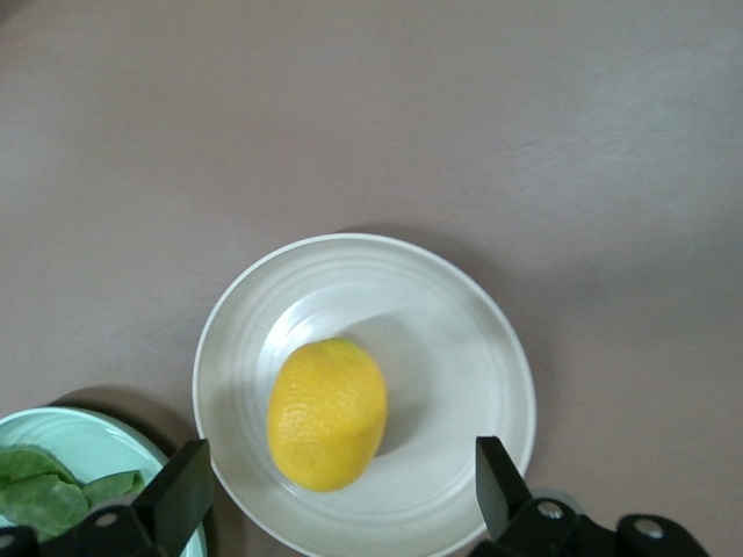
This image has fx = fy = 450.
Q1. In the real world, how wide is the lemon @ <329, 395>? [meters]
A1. 0.060 m wide.

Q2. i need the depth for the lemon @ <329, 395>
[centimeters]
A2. I'd say 21.7 cm.

